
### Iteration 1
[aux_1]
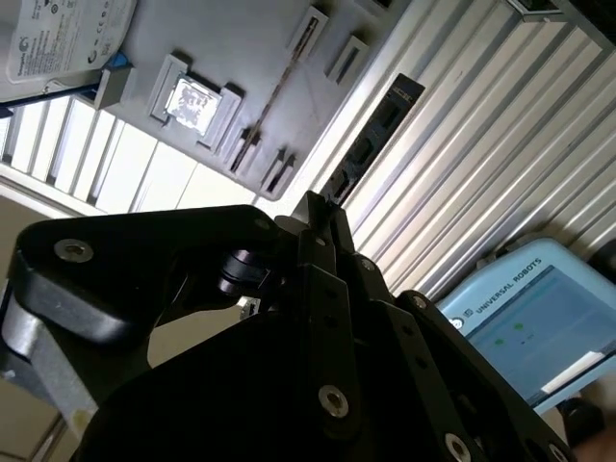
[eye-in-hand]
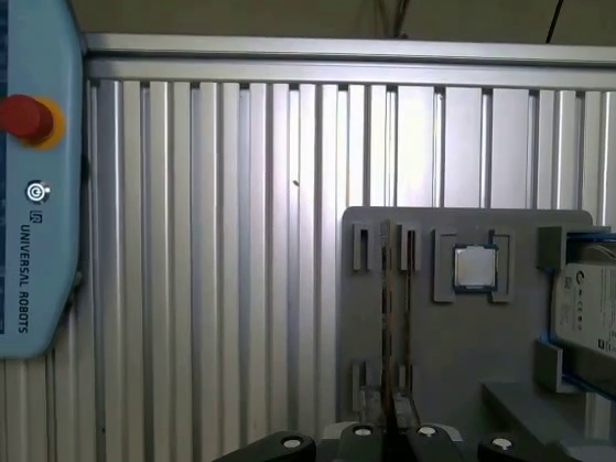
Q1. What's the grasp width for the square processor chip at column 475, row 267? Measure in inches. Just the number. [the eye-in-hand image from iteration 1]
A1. 1.3

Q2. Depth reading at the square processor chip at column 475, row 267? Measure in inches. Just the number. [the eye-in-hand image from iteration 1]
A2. 13.4


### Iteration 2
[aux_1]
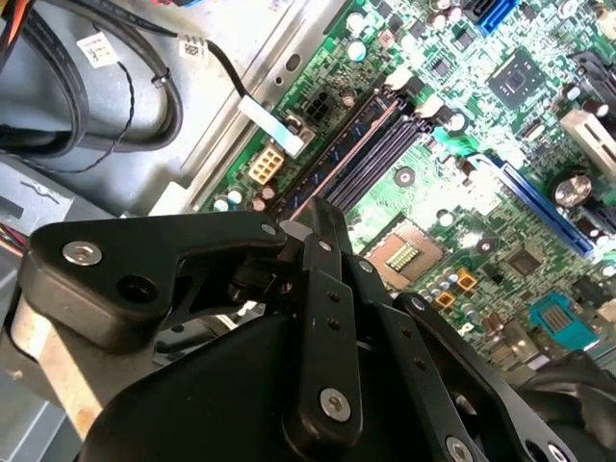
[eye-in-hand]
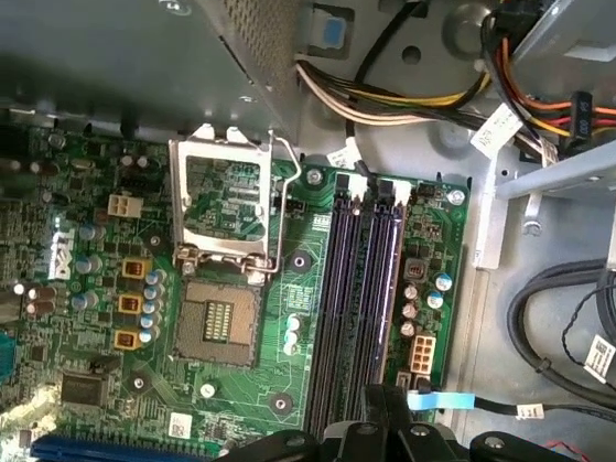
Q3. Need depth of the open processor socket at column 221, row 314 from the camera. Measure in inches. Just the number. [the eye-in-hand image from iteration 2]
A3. 8.8

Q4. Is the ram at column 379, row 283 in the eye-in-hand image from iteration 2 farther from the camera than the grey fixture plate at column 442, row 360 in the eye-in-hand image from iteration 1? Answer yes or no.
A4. No.

